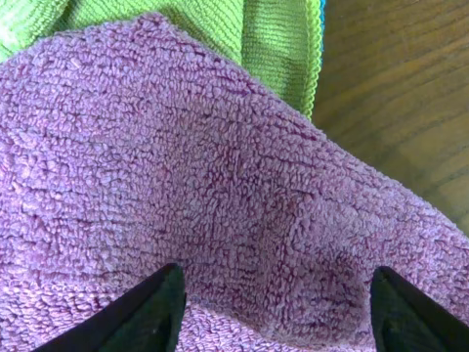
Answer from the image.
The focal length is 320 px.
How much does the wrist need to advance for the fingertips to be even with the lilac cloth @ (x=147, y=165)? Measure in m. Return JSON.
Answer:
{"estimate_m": 0.014}
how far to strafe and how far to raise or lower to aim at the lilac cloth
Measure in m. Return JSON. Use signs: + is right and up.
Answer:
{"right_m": -0.038, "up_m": 0.035}
